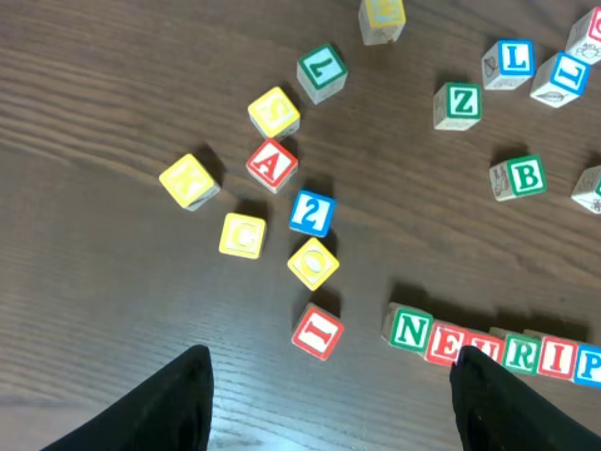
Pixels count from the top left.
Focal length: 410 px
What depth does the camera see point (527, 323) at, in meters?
0.337 meters.
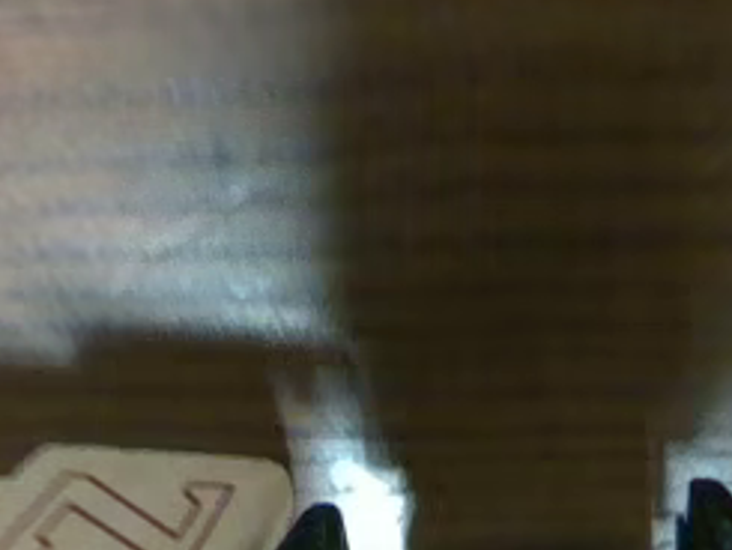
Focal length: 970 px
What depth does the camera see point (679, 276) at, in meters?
0.098 meters.
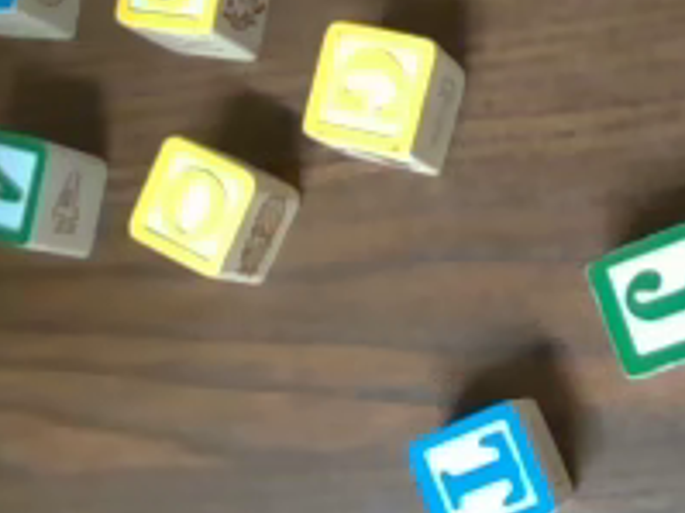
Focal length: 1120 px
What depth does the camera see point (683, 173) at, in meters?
0.288 meters.
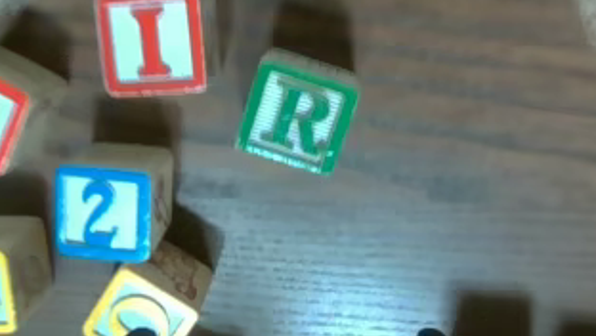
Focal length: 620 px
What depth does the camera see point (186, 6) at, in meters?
0.171 meters.
